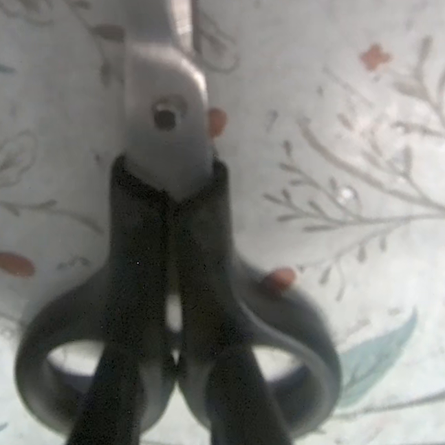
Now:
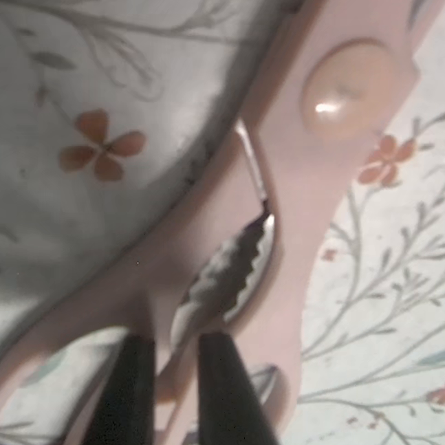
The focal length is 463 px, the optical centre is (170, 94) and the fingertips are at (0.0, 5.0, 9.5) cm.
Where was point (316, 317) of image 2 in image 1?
out of view
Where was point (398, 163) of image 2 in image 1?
out of view
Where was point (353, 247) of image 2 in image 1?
out of view
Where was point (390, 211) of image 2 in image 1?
out of view
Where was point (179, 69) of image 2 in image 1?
[254, 32]
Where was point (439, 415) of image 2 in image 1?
out of view
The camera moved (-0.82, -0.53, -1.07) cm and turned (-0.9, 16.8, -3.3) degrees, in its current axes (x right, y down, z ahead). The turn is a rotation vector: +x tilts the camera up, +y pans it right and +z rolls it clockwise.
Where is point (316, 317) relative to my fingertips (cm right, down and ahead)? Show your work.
Match in image 1: out of view, so can't triangulate
Estimated depth ≈ 11.5 cm
Right of the camera ≈ 3.6 cm
Down from the camera ≈ 5.2 cm
Offset = (right, down, depth) - fingertips = (3.6, 5.2, 11.5) - (0.0, 5.0, 9.5) = (3.6, 0.2, 2.0) cm
Between the fingers? no
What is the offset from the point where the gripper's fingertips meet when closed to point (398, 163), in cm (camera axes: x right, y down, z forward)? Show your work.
Match in image 1: out of view, so can't triangulate
Estimated depth ≈ 9.6 cm
Right of the camera = (x - centre x) × depth / focal length = (398 - 170) × 9.6 / 463 = 4.7 cm
Down from the camera = (y - centre y) × depth / focal length = (163 - 94) × 9.6 / 463 = 1.4 cm
Offset = (right, down, depth) - fingertips = (4.7, 1.4, 9.6) - (0.0, 5.0, 9.5) = (4.7, -3.6, 0.1) cm
Between the fingers? no
